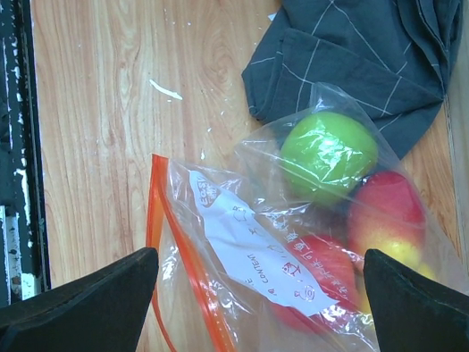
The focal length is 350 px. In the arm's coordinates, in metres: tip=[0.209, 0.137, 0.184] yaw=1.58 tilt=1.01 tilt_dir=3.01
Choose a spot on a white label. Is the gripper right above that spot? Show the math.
White label: at (250, 254)
Spot straight below the gripper: (236, 258)
Error right in the image ~ 0.010 m
Error up in the image ~ 0.003 m
Image right, in the arm's axes = (cos(yaw), sin(yaw)) = (cos(1.58), sin(1.58)) = (-0.009, 1.000)
Image up, in the arm's axes = (-sin(yaw), cos(yaw)) = (-1.000, -0.009)
Move = error right * image right + error up * image up = 0.010 * (-0.009, 1.000) + 0.003 * (-1.000, -0.009) = (-0.003, 0.010) m
Target = tip + move = (0.209, 0.137) + (-0.003, 0.010) = (0.206, 0.147) m
Length of the move = sqrt((-0.003)**2 + 0.010**2) = 0.010 m
Lined up (within 0.02 m)? 0.010 < 0.02, so yes
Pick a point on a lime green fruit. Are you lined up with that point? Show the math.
Lime green fruit: at (329, 151)
Spot straight below the gripper: (236, 258)
Error right in the image ~ 0.070 m
Error up in the image ~ 0.080 m
Image right, in the arm's axes = (cos(yaw), sin(yaw)) = (cos(1.58), sin(1.58)) = (-0.009, 1.000)
Image up, in the arm's axes = (-sin(yaw), cos(yaw)) = (-1.000, -0.009)
Move = error right * image right + error up * image up = 0.070 * (-0.009, 1.000) + 0.080 * (-1.000, -0.009) = (-0.081, 0.069) m
Target = tip + move = (0.209, 0.137) + (-0.081, 0.069) = (0.128, 0.206) m
Length of the move = sqrt((-0.081)**2 + 0.069**2) = 0.106 m
Lined up (within 0.02 m)? 0.106 >= 0.02, so no
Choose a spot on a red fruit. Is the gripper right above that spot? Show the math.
Red fruit: at (387, 218)
Spot straight below the gripper: (236, 258)
Error right in the image ~ 0.101 m
Error up in the image ~ 0.027 m
Image right, in the arm's axes = (cos(yaw), sin(yaw)) = (cos(1.58), sin(1.58)) = (-0.009, 1.000)
Image up, in the arm's axes = (-sin(yaw), cos(yaw)) = (-1.000, -0.009)
Move = error right * image right + error up * image up = 0.101 * (-0.009, 1.000) + 0.027 * (-1.000, -0.009) = (-0.028, 0.101) m
Target = tip + move = (0.209, 0.137) + (-0.028, 0.101) = (0.181, 0.238) m
Length of the move = sqrt((-0.028)**2 + 0.101**2) = 0.105 m
Lined up (within 0.02 m)? 0.105 >= 0.02, so no
